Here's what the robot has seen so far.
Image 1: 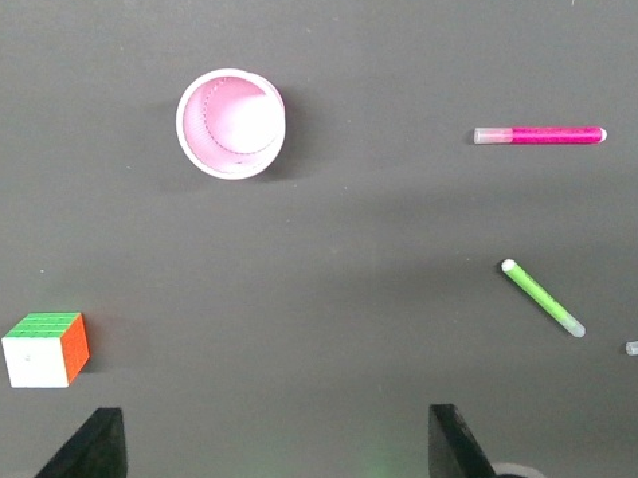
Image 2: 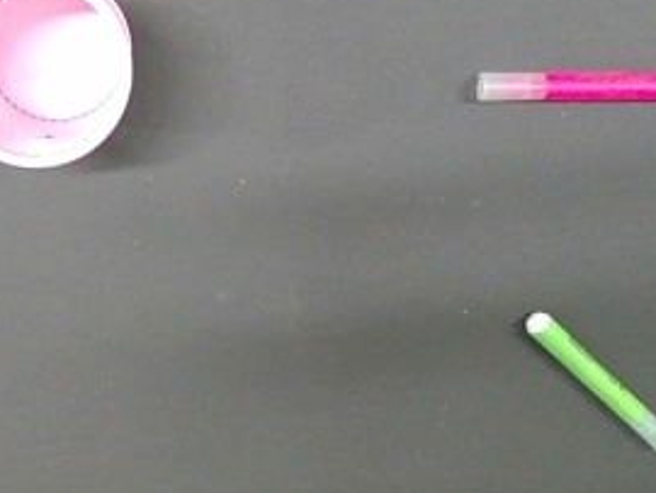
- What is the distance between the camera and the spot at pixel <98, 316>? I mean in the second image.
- 555 millimeters.
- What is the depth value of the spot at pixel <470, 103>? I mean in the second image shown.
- 554 millimeters.
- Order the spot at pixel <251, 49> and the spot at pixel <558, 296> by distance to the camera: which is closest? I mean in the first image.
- The spot at pixel <251, 49>.
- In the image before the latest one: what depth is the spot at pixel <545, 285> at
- 591 millimeters.
